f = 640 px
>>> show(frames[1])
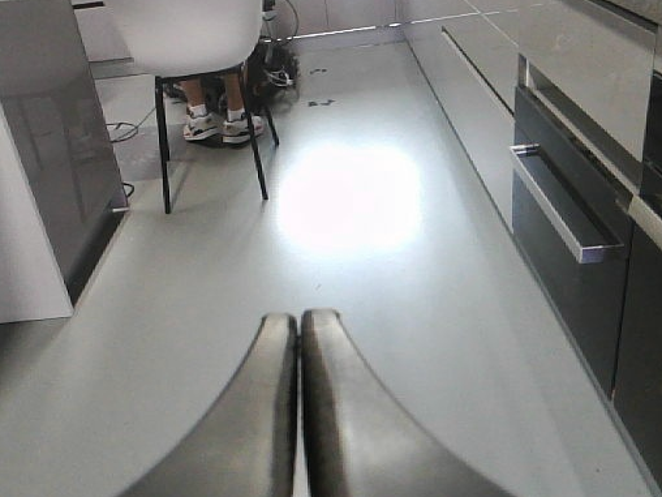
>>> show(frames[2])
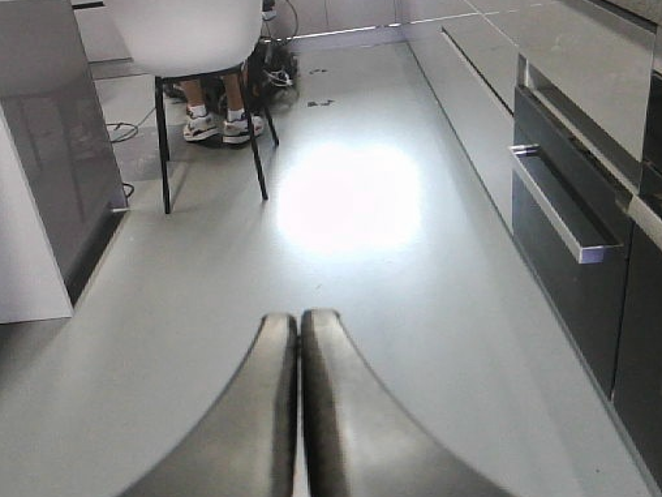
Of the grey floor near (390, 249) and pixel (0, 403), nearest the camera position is pixel (0, 403).
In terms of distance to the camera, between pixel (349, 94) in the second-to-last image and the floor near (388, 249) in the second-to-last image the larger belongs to pixel (349, 94) in the second-to-last image.
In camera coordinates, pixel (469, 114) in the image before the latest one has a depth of 2.1 m.
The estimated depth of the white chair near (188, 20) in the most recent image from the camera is 1.9 m.
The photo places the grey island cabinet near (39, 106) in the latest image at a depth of 1.6 m.
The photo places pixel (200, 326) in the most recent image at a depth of 1.6 m.
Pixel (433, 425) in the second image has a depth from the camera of 1.3 m.
